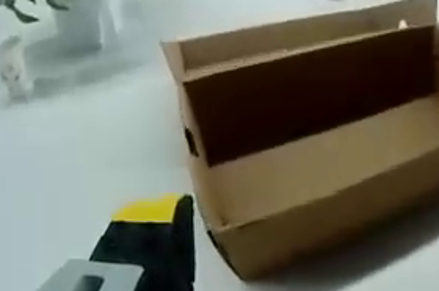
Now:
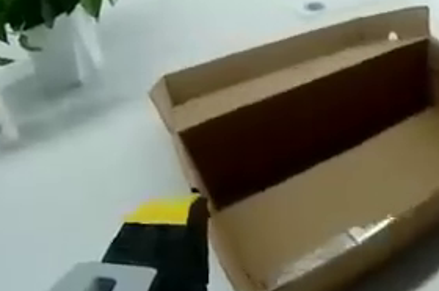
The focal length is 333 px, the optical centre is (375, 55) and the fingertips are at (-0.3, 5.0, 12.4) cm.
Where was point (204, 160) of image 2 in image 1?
[203, 112]
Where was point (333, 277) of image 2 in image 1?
[306, 229]
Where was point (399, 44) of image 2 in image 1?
[405, 28]
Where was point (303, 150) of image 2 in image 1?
[302, 119]
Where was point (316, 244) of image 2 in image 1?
[294, 199]
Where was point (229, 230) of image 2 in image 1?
[216, 185]
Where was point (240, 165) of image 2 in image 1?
[239, 125]
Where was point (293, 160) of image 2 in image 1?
[292, 127]
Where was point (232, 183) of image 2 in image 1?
[228, 143]
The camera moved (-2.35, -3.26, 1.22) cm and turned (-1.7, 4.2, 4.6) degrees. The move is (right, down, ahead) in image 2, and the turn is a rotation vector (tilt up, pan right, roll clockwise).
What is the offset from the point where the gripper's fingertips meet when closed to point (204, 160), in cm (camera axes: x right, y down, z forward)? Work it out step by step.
Same point in image 1: (203, 112)
Lens distortion: too large to triangulate
Depth by eye ~ 25.3 cm
Right of the camera ~ -14.9 cm
Down from the camera ~ 9.2 cm
From the fingertips = (right, down, depth) - fingertips = (-14.9, 9.2, 25.3) - (-0.3, 5.0, 12.4) = (-14.6, 4.2, 12.9) cm
Between the fingers? no
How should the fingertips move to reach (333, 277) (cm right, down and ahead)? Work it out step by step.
Same point in image 1: (306, 229)
Lens distortion: too large to triangulate
Depth by eye ~ 18.5 cm
Right of the camera ~ -2.8 cm
Down from the camera ~ 14.9 cm
From the fingertips = (right, down, depth) - fingertips = (-2.8, 14.9, 18.5) - (-0.3, 5.0, 12.4) = (-2.5, 9.9, 6.1) cm
Between the fingers? no
